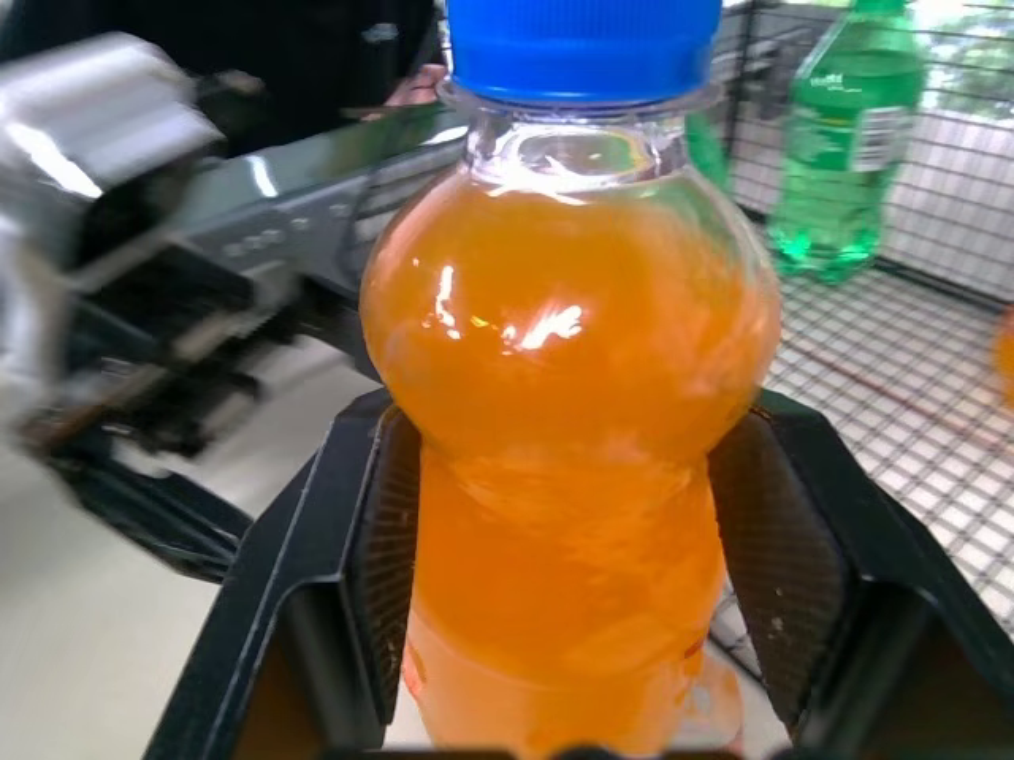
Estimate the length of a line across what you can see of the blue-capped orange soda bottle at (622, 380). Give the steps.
True span ≈ 4.8 cm
Opposite edges: (384, 380), (762, 380)
Span in pixels = 762 - 384 = 378 px
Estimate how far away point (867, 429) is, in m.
0.297
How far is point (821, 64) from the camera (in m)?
0.322
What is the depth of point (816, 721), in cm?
6.8
